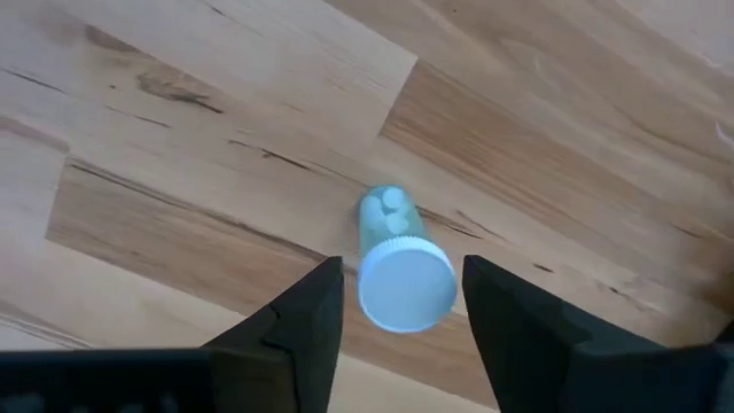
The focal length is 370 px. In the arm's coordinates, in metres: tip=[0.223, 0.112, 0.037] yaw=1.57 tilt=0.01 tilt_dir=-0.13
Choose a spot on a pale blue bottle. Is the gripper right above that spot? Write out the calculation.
Pale blue bottle: pixel (399, 266)
Where the gripper would land: (409, 270)
Error right in the picture ≈ -0.004 m
Error up in the picture ≈ 0.009 m
Picture right, in the arm's axes = (cos(yaw), sin(yaw)) = (cos(1.57), sin(1.57)) = (0.001, 1.000)
Picture up, in the arm's axes = (-sin(yaw), cos(yaw)) = (-1.000, 0.001)
Move = error right × picture right + error up × picture up = -0.004 × (0.001, 1.000) + 0.009 × (-1.000, 0.001) = (-0.009, -0.004) m
Target = tip + move = (0.223, 0.112) + (-0.009, -0.004) = (0.214, 0.108) m
Length of the move = √((-0.009)² + (-0.004)²) = 0.010 m
Lined up (within 0.02 m)? 0.010 < 0.02, so yes
